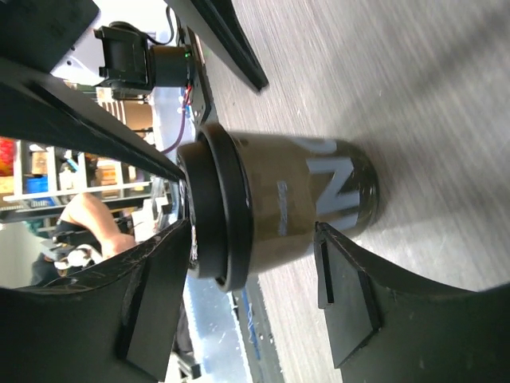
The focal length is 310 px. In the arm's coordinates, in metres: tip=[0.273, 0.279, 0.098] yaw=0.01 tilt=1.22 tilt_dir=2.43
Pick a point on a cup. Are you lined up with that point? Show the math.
Cup: at (303, 195)
Where the gripper would land, going straight down: (355, 213)
Error right in the picture ≈ 0.008 m, after correcting for the viewing angle (in raw pixels, the point is left of the landing spot)
Error up in the picture ≈ 0.015 m
Picture right, in the arm's axes = (cos(yaw), sin(yaw)) = (cos(0.01), sin(0.01)) = (1.000, 0.010)
Picture up, in the arm's axes = (-sin(yaw), cos(yaw)) = (-0.010, 1.000)
Move = error right × picture right + error up × picture up = 0.008 × (1.000, 0.010) + 0.015 × (-0.010, 1.000) = (0.008, 0.015) m
Goal = tip + move = (0.273, 0.279) + (0.008, 0.015) = (0.281, 0.294) m
Distance to move = √(0.008² + 0.015²) = 0.017 m
Lined up (within 0.02 m)? 0.017 < 0.02, so yes
